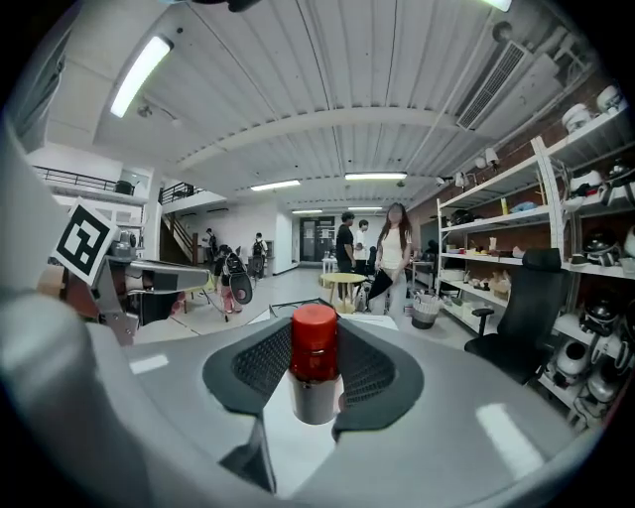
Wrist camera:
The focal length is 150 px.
The spot at pixel (272, 211): more than 40 feet from the lens or not?
no
What depth would a depth sensor at the camera report for the spot at pixel (398, 148) in feet? A rough figure will do.
approx. 7 feet
Depth to the spot at pixel (318, 247), please. [feet] A rough figure will do.
approx. 19 feet
